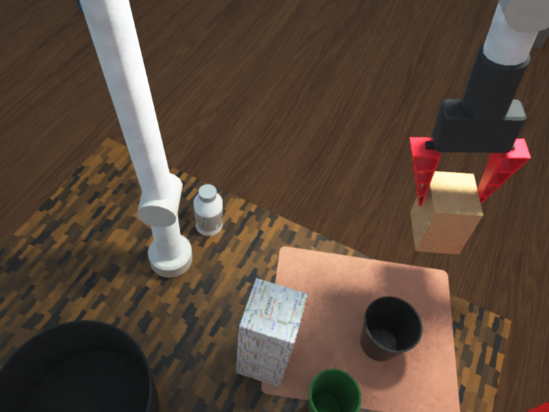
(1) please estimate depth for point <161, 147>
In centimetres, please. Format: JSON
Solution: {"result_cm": 61.8}
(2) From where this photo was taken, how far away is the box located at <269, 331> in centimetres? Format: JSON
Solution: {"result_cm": 60.1}
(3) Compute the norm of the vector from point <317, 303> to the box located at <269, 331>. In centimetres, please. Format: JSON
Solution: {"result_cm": 25.2}
